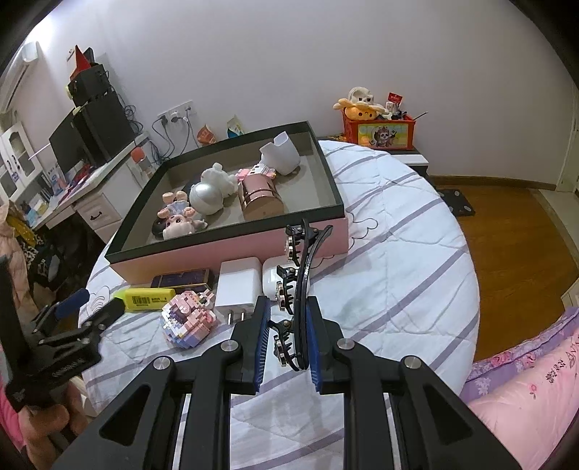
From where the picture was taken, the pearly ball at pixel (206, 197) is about 27 cm away.
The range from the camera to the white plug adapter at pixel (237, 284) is 20 cm.
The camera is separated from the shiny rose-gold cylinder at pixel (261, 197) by 22 cm.
